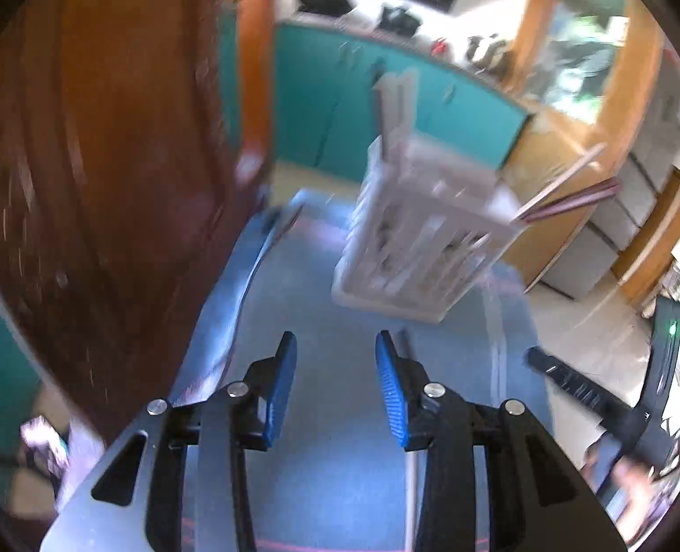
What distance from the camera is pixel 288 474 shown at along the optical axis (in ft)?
0.516

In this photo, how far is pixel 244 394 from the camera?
0.072 m

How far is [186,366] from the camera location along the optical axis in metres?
0.181

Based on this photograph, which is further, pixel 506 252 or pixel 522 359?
pixel 506 252

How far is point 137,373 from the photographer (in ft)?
0.337

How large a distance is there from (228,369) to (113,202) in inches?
6.00

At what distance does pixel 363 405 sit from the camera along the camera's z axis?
213 millimetres

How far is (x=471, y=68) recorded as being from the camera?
104.9 cm

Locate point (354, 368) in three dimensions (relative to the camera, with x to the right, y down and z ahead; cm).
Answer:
(1.3, 8.3, 23.6)

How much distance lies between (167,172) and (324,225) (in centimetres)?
23.5

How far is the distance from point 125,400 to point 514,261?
3.731ft

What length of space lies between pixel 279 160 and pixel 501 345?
1.276 metres

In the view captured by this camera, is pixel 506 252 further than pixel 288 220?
Yes

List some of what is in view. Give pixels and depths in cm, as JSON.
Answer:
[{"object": "thin pale stick", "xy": [411, 496], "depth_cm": 16.1}, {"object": "white slotted basket", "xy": [417, 243], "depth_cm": 21.7}]

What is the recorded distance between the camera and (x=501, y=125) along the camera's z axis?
941mm

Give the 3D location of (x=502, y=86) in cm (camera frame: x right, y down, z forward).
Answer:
(97.4, -112.1, 111.0)

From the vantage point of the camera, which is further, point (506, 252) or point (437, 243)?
point (506, 252)

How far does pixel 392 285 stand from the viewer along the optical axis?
10.22 inches
